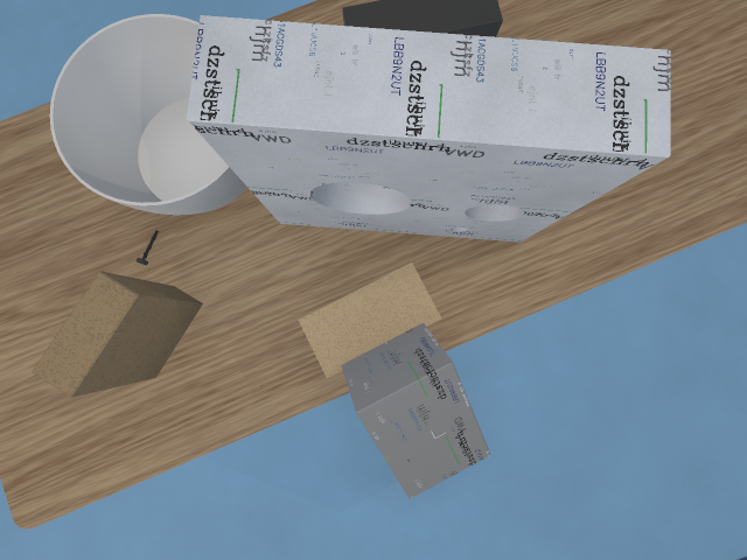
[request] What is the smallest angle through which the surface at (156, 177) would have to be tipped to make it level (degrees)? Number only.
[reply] 0
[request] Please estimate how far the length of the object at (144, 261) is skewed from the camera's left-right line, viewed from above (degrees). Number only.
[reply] 67
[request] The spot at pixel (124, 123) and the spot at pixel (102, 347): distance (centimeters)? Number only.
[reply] 16.0
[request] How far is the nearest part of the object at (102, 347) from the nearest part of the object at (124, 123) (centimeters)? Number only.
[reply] 3.8
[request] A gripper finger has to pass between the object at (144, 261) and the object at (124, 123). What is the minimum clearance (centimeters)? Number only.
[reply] 1.6
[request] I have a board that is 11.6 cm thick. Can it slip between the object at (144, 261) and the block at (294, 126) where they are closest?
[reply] no
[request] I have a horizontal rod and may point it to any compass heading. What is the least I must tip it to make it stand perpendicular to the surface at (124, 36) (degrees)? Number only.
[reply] 4
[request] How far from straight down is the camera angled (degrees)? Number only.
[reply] 6
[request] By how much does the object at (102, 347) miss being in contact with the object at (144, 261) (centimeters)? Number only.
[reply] 2.3
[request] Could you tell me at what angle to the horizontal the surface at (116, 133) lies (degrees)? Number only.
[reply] 73
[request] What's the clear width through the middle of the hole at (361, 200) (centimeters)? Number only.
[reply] 5.3
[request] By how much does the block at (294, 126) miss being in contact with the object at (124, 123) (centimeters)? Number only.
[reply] 0.5
